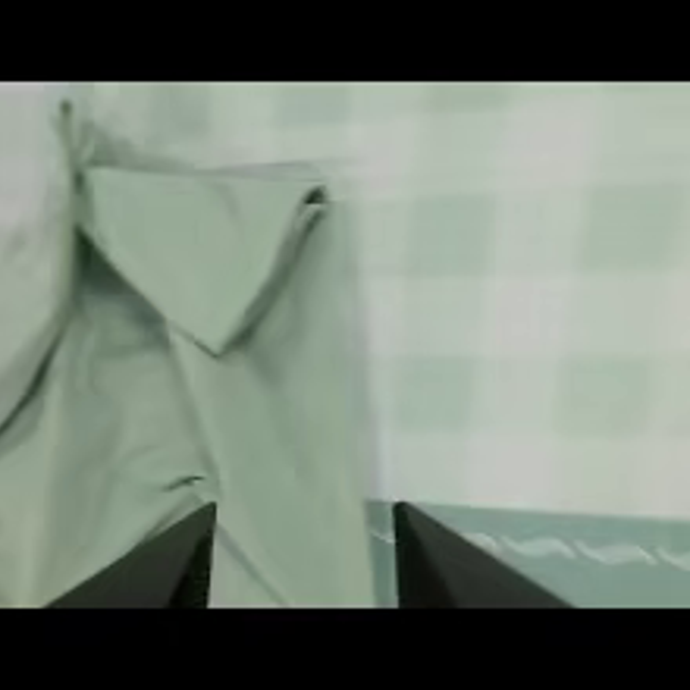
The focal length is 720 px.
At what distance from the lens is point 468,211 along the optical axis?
0.35m

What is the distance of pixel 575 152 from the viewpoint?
0.34 m

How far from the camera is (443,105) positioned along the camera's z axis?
13.89 inches

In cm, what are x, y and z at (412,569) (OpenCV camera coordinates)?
(1.6, 5.5, 17.4)

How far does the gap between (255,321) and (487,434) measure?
0.13 m

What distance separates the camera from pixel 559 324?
34.6 centimetres

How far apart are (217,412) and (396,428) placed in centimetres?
9.5

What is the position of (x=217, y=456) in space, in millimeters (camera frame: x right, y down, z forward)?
(-67, 59, 376)

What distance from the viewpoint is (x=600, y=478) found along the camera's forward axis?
34.6cm

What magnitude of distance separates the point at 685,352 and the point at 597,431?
51mm

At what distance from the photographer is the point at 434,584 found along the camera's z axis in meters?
0.16

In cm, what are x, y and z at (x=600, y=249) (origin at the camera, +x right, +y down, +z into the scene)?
(11.5, -4.3, 33.7)

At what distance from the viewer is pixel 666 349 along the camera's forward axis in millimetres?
331

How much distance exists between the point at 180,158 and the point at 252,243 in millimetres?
83

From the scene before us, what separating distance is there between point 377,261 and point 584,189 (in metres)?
0.10

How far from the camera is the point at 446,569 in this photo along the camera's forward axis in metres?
0.15

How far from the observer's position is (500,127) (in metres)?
0.34

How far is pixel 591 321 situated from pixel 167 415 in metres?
0.23
